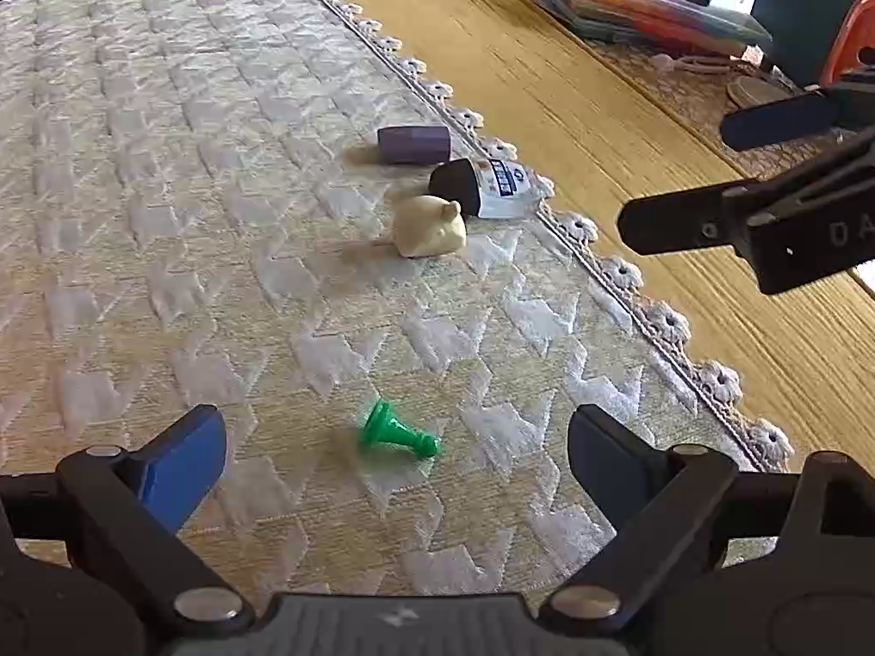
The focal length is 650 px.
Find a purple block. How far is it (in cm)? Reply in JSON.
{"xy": [414, 144], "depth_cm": 32.2}
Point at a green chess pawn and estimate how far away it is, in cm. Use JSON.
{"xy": [399, 432], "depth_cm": 20.2}
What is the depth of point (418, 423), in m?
0.215
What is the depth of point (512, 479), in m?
0.203
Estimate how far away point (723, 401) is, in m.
0.237
